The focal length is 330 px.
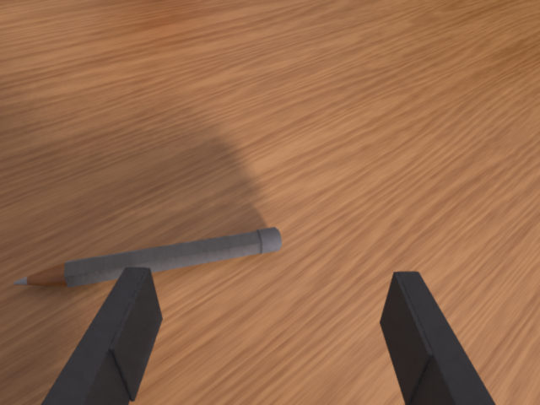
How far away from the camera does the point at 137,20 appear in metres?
0.216

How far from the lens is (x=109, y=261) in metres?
0.124

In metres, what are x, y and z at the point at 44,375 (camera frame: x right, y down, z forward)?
(-0.075, 0.057, 0.111)

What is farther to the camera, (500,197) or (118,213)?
(500,197)

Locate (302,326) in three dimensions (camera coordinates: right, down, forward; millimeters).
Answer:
(13, 50, 135)

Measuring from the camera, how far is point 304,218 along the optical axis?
0.162 m

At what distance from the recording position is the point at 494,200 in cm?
19.3

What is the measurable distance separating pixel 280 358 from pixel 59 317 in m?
0.082

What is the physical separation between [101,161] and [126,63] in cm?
7.1

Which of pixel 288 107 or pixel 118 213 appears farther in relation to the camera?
pixel 288 107

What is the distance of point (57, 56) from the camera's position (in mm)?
186

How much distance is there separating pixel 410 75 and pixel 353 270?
165mm

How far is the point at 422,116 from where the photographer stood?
0.723 feet

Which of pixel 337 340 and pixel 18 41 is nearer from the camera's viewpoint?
pixel 337 340

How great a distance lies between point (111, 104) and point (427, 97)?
7.93 inches

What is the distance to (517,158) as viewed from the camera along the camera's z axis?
21.6 centimetres

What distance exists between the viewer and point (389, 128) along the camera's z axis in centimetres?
20.8

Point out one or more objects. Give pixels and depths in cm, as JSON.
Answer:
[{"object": "pencil", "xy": [157, 258], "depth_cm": 12.8}]
